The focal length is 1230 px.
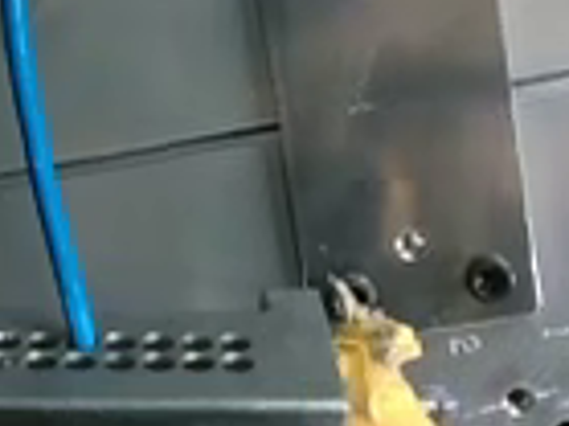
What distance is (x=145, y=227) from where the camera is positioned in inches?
12.30

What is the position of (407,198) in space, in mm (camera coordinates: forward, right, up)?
(298, 29, 3)

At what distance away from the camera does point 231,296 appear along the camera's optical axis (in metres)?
0.311

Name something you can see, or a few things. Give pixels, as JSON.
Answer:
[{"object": "grey connector", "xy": [112, 391]}]

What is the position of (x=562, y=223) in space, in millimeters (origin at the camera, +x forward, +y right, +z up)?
(306, 66, -3)

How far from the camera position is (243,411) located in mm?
109

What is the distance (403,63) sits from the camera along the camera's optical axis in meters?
0.301

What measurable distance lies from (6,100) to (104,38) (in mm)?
31

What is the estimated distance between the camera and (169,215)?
31.1 cm

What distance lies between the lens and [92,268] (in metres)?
0.314

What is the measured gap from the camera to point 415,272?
0.298 meters

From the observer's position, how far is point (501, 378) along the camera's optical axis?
1.020 ft

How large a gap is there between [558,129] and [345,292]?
63 mm

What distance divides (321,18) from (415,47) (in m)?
0.023

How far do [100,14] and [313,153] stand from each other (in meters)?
0.064
